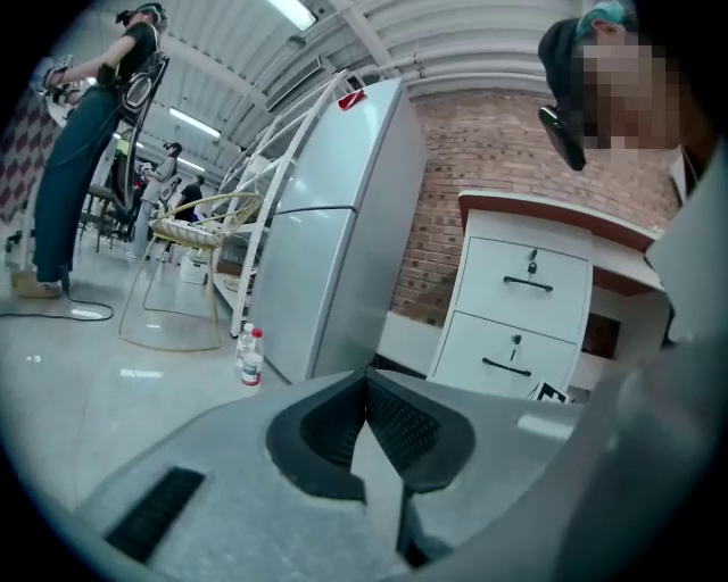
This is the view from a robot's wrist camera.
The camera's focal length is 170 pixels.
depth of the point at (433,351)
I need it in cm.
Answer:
83.4 centimeters
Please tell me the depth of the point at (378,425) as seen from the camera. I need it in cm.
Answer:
8.9 centimeters
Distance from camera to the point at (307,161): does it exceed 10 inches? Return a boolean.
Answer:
true
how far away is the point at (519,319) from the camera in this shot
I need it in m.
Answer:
0.291 meters
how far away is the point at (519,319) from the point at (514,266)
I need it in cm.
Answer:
11.8 centimeters
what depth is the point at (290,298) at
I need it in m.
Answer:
0.599 meters
